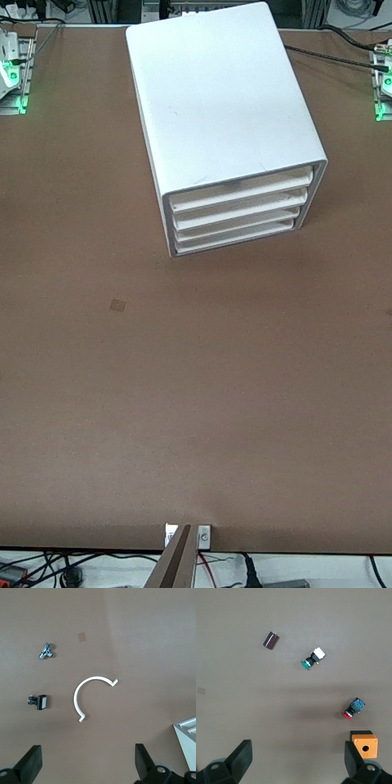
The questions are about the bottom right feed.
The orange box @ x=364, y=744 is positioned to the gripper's right.
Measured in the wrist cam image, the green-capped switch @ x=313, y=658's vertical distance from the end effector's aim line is 11 centimetres up.
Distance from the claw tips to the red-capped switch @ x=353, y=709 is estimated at 41 centimetres.
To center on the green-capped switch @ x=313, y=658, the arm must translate right.
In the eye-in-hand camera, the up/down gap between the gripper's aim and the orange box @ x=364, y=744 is 17 centimetres down.
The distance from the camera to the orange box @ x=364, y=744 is 52 centimetres.
